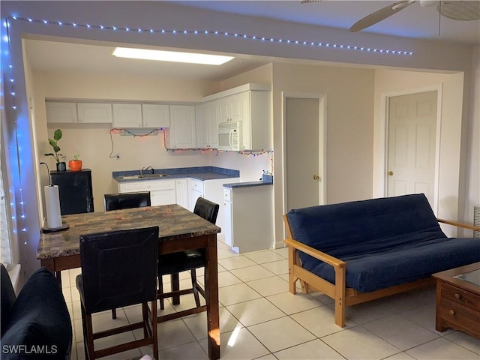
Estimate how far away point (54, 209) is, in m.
2.521
